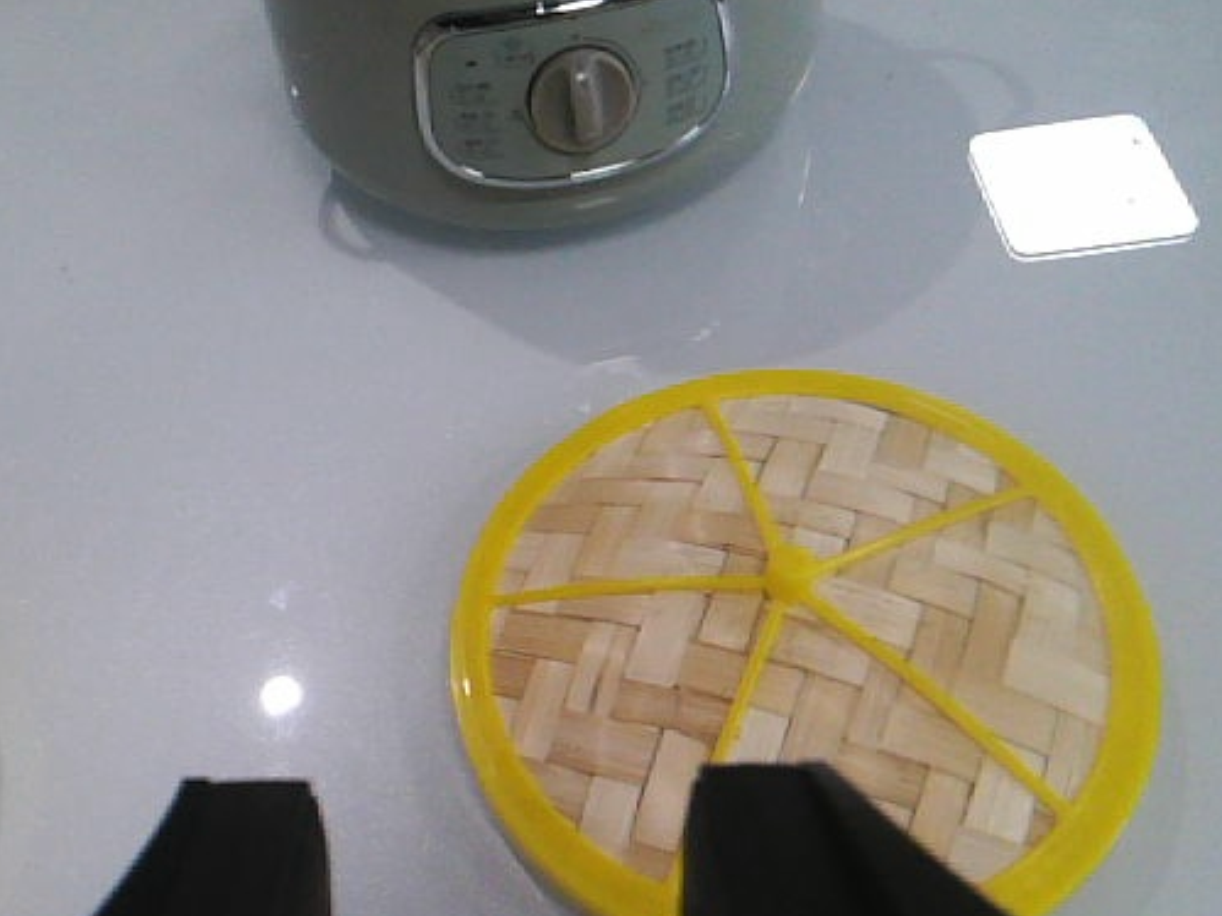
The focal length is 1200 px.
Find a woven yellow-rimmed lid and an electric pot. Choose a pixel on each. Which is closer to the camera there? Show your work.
Woven yellow-rimmed lid: pixel (760, 566), depth ≈ 38.2 cm
Electric pot: pixel (510, 101), depth ≈ 45.7 cm
Comparison: 38.2 < 45.7
Closer to the camera: woven yellow-rimmed lid
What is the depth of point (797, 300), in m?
0.502
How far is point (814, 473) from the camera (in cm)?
40.9
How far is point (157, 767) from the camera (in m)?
0.415
